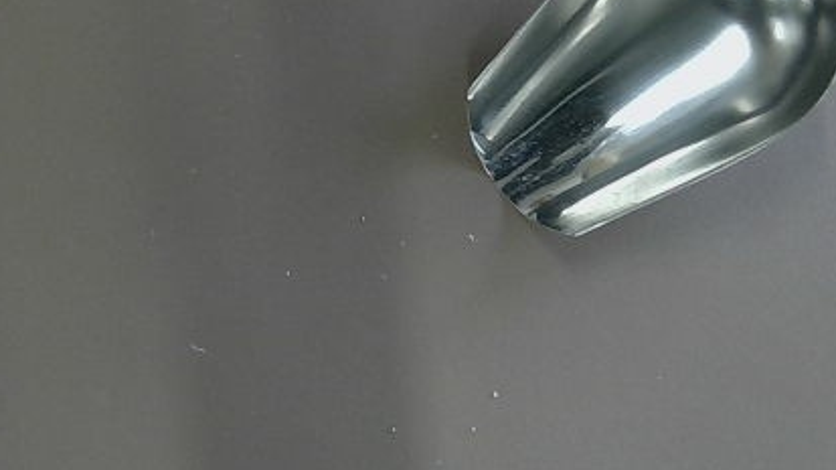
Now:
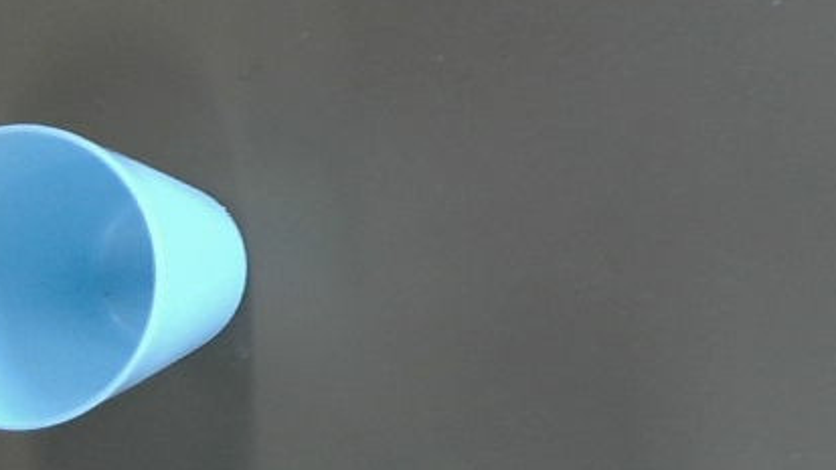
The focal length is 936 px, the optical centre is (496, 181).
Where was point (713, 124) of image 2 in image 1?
out of view
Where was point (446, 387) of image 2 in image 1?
out of view
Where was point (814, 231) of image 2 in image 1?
[18, 149]
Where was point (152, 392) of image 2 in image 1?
out of view
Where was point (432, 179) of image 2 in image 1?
out of view
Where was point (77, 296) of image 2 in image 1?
out of view
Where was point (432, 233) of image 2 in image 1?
out of view
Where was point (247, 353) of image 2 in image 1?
out of view
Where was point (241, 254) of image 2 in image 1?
out of view
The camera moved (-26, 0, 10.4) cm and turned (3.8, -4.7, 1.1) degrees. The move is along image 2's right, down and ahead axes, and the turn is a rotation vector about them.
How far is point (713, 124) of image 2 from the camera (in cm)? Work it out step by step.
Match in image 1: out of view, so can't triangulate
Estimated depth ≈ 29.6 cm
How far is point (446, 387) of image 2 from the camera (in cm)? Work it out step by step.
Match in image 1: out of view, so can't triangulate
Estimated depth ≈ 29.9 cm
